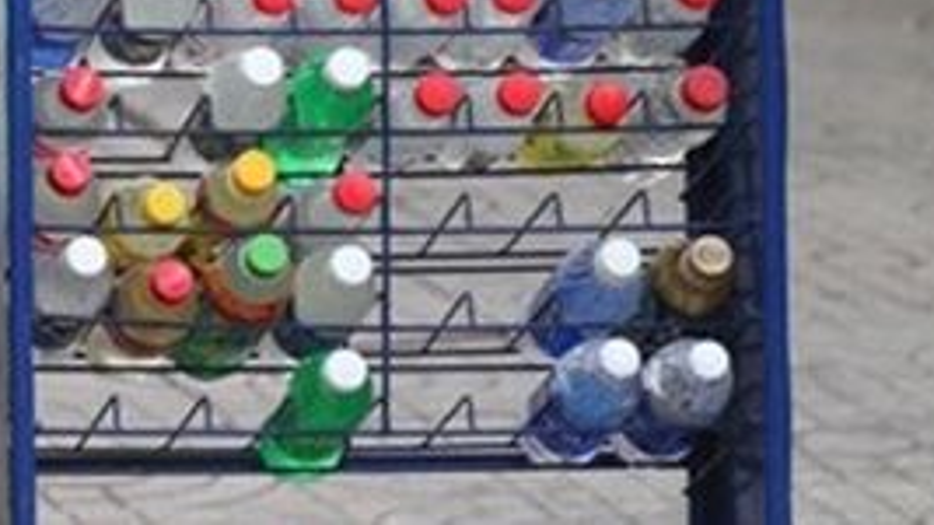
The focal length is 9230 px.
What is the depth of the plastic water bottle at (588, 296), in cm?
938.3
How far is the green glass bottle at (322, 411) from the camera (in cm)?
932.0
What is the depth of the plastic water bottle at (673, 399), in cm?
936.7
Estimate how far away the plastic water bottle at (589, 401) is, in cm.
935.2
